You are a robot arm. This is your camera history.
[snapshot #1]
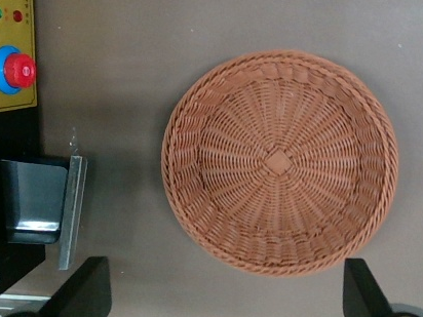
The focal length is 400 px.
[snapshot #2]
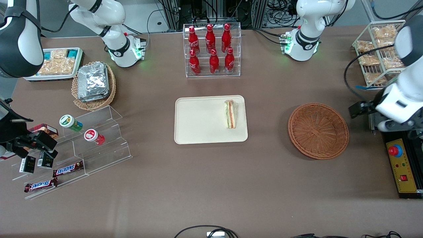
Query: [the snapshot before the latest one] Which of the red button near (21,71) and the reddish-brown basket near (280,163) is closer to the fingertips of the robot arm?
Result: The reddish-brown basket
